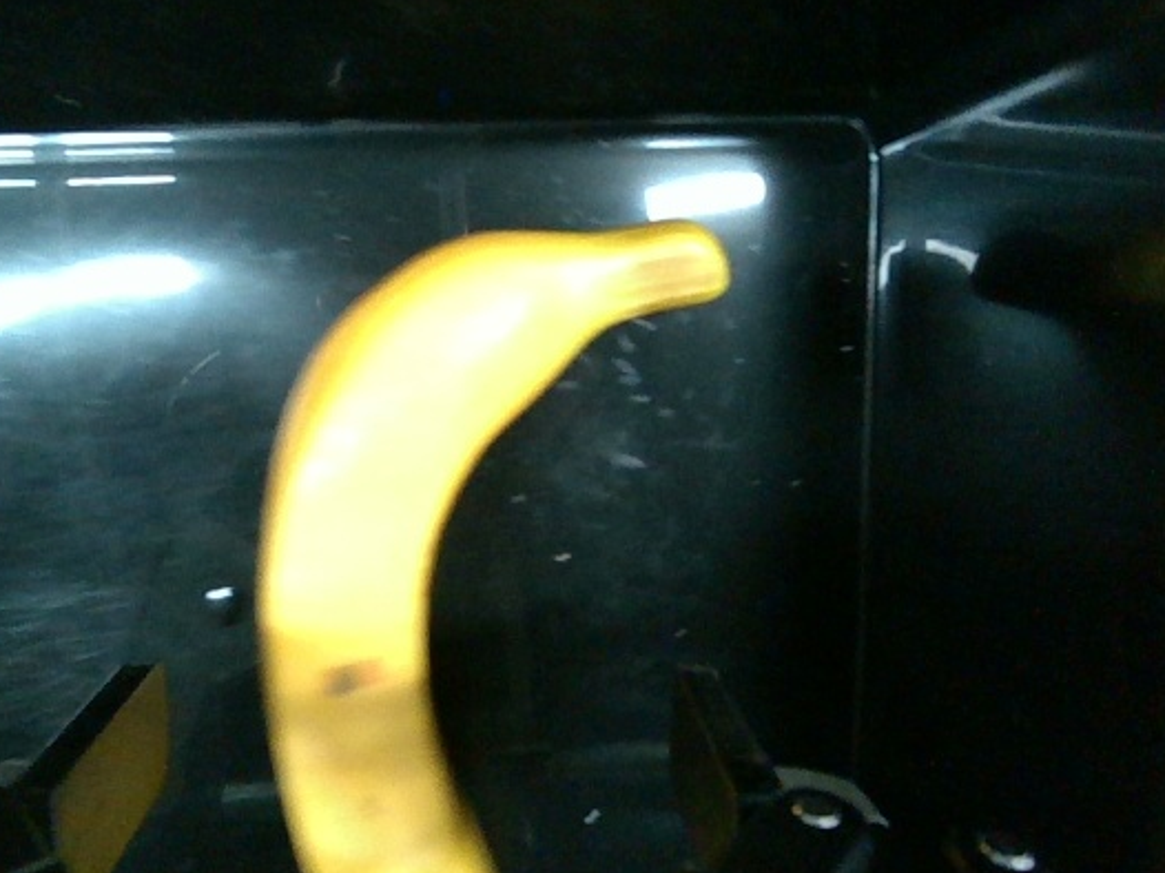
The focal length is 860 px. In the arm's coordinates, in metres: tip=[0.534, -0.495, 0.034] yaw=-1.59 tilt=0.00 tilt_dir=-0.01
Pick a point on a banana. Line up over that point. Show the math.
Banana: pixel (452, 346)
Going straight down, the gripper lands at: (418, 715)
Offset right in the image: about 0.008 m
Offset up in the image: about 0.070 m
Image right, in the arm's axes = (cos(yaw), sin(yaw)) = (cos(-1.59), sin(-1.59)) = (-0.019, -1.000)
Image up, in the arm's axes = (-sin(yaw), cos(yaw)) = (1.000, -0.019)
Move = offset right * image right + offset up * image up = 0.008 * (-0.019, -1.000) + 0.070 * (1.000, -0.019) = (0.070, -0.009) m
Goal = tip + move = (0.534, -0.495) + (0.070, -0.009) = (0.604, -0.504) m
Distance to move = sqrt(0.070^2 + (-0.009)^2) = 0.071 m
Lined up to begin with (within 0.02 m)? 0.071 >= 0.02, so no
